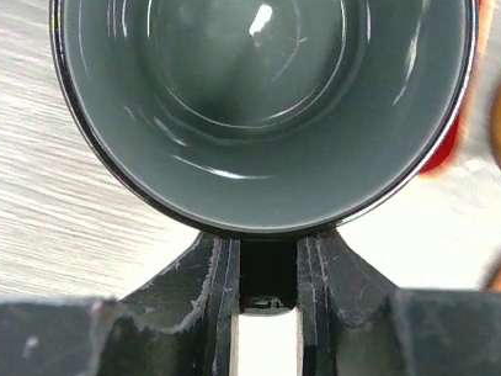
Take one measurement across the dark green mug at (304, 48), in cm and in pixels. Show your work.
True size ≈ 8.8 cm
Endpoints: (53, 48), (474, 48)
Size in pixels = 474 - 53 = 421 px
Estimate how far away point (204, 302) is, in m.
0.075
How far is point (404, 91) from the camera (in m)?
0.119
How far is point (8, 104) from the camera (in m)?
0.292
